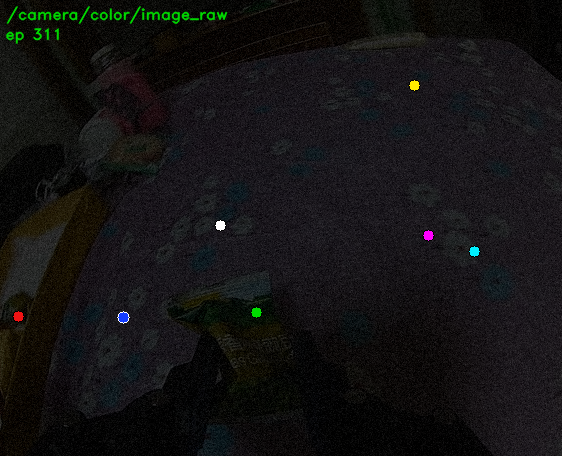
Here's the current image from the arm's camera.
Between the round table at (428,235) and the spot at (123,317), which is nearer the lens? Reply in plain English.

The nearer one is the round table at (428,235).

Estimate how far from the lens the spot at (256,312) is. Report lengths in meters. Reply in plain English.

The spot at (256,312) sits about 0.117 m away.

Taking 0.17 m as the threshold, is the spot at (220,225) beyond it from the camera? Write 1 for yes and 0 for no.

1

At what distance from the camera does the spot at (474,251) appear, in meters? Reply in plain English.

Somewhere near 0.153 m.

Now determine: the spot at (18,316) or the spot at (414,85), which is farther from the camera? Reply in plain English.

My answer is the spot at (414,85).

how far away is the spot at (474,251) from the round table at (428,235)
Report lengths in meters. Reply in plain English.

Approximately 0.032 m.

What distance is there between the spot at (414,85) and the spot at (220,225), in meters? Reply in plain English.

It's about 0.273 m.

